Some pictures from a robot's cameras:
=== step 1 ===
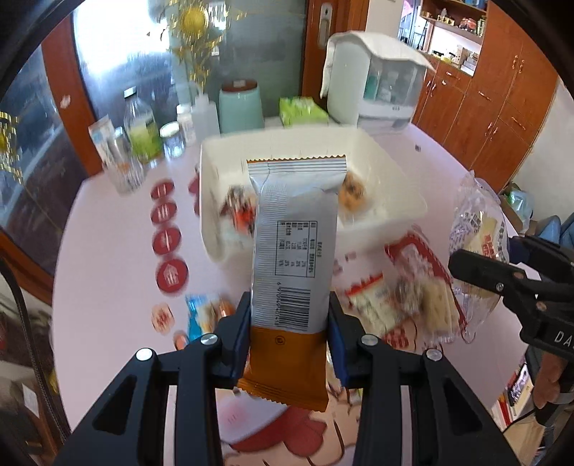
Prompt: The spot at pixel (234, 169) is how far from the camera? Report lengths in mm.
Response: It's 405 millimetres away.

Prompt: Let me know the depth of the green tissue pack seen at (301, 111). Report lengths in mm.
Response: 457 millimetres or so.

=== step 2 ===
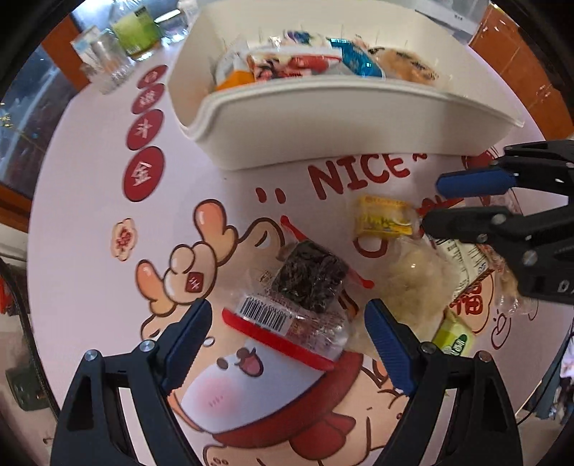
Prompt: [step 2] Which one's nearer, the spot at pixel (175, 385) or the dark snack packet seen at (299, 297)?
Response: The spot at pixel (175, 385), it seems.

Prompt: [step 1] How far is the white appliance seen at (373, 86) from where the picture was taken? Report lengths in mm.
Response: Roughly 412 millimetres from the viewpoint.

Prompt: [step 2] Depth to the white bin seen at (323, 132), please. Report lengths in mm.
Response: It's about 132 millimetres away.

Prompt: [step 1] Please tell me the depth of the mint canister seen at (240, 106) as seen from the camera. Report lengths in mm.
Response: Depth: 425 millimetres.

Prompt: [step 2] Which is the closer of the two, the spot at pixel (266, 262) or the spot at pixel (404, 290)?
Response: The closer one is the spot at pixel (404, 290).

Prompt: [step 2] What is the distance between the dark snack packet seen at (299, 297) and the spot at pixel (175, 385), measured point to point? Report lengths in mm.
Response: Straight line: 90 millimetres.

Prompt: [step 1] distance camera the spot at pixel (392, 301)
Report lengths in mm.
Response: 273 millimetres from the camera.

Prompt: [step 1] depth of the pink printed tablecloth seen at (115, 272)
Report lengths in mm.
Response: It's 289 millimetres away.

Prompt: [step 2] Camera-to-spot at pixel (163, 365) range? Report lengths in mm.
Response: About 60 millimetres.

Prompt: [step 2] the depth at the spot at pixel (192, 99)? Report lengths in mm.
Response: It's 124 millimetres away.

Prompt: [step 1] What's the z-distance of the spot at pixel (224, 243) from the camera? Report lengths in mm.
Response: 325 millimetres or so.

